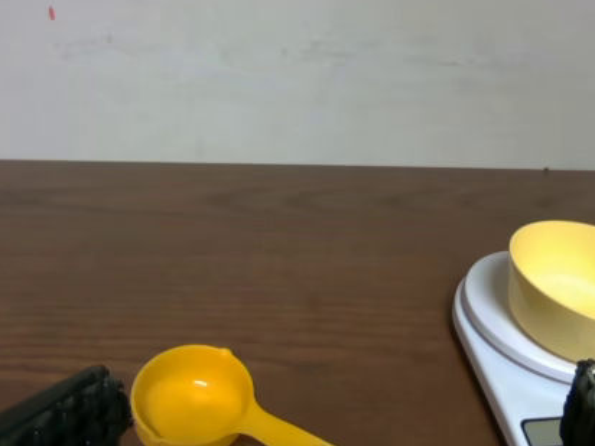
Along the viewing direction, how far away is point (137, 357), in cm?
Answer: 32.5cm
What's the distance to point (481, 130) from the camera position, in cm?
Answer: 61.1cm
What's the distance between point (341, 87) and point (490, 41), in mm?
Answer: 191mm
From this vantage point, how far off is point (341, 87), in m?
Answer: 0.576m
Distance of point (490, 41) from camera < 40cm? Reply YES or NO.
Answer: NO
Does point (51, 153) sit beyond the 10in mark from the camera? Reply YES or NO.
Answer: YES
